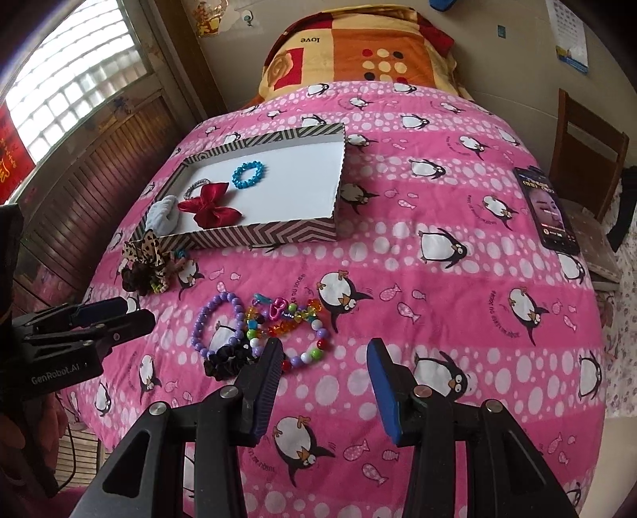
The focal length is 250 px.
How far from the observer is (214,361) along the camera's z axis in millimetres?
204

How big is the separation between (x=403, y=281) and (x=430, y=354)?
0.07 metres

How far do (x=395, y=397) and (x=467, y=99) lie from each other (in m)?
0.70

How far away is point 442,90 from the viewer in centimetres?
37.9

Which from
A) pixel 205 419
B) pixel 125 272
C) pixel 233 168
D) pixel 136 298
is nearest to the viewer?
pixel 205 419

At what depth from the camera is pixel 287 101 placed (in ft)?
1.51

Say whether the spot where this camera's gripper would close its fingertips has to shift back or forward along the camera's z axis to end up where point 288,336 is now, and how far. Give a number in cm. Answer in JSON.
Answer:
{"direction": "forward", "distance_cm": 8.8}

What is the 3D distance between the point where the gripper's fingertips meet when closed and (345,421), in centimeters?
8.5

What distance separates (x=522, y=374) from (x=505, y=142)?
38.9 cm

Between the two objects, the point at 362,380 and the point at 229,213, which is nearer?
the point at 362,380

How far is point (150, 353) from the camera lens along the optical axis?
0.770 ft

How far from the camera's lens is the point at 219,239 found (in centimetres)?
27.2

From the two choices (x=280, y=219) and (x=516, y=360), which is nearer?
(x=516, y=360)

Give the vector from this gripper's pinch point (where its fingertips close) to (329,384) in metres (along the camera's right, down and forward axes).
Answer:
(0.006, 0.046, 0.059)

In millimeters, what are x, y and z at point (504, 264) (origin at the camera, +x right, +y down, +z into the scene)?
(195, -19, 207)

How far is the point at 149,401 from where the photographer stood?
200mm

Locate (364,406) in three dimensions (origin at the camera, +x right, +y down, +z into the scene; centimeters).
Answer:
(3.4, 9.7, 17.3)

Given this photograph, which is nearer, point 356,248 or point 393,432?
point 393,432

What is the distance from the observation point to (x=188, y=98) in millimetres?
608

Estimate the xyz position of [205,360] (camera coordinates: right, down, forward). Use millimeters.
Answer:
(-115, 77, 219)

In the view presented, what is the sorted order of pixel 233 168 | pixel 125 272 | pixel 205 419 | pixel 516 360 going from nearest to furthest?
1. pixel 205 419
2. pixel 516 360
3. pixel 125 272
4. pixel 233 168

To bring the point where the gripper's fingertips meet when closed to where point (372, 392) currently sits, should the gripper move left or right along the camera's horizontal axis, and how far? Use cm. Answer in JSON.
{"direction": "right", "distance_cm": 4.0}

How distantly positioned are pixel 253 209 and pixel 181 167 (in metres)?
0.25

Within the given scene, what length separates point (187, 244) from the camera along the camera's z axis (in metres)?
0.29

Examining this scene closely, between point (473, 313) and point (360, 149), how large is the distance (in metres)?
0.29

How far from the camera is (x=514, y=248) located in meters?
0.21

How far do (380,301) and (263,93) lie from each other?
27.66 inches
